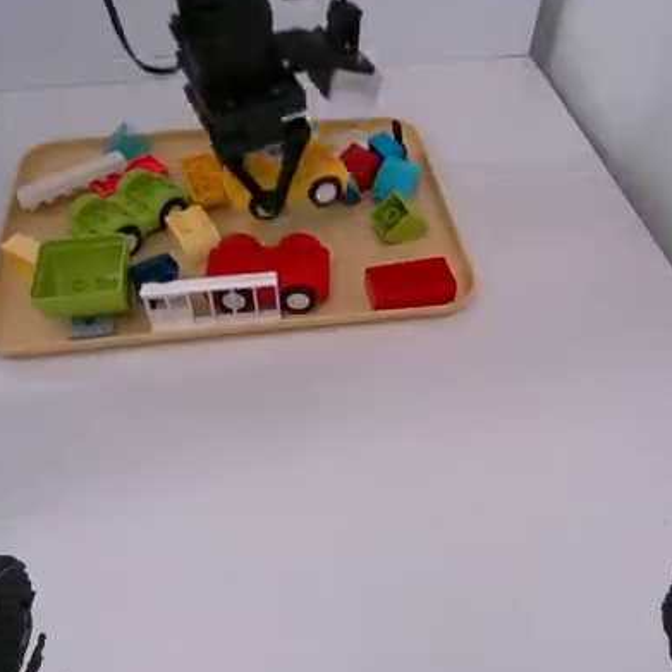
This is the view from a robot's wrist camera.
To set a block down between the car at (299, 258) and the red rectangular block at (418, 284) in the image, which side of the car should it go on, right or left?
1. left 2. right
-> 2
As the wrist camera sees it, which direction, left or right, brings the gripper toward contact with the car?
1. right 2. left
-> 2
If the camera image were mistakenly flipped horizontally, would the red rectangular block at (418, 284) appear to the left or right of the gripper?
1. right 2. left
-> 2
